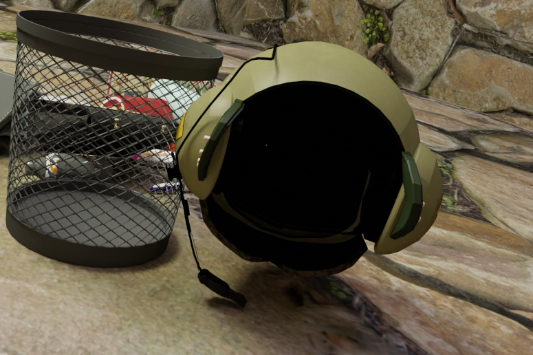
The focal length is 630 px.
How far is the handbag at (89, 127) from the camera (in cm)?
88.0
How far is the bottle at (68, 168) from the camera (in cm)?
82.9
